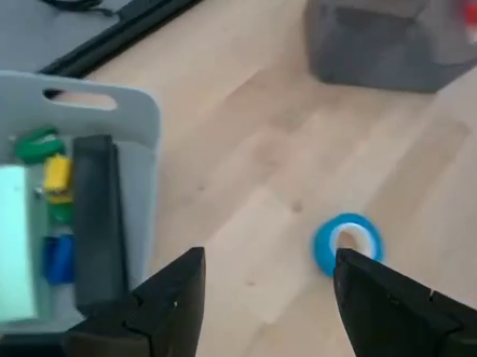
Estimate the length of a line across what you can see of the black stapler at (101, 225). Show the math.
True span ≈ 3.5 cm
Opposite edges: (72, 226), (123, 225)
Span in pixels = √((123 − 72)² + (226 − 225)²) = 51 px
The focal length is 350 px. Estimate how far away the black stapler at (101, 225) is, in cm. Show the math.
Distance from the camera = focal length × true span ÷ span in pixels = 350 × 3.5 ÷ 51 = 24.0 cm
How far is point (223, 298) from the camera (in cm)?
31.2
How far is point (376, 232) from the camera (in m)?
0.335
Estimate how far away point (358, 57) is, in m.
0.372
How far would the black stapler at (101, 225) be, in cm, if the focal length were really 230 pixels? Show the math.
Distance from the camera = focal length × true span ÷ span in pixels = 230 × 3.5 ÷ 51 = 15.8 cm
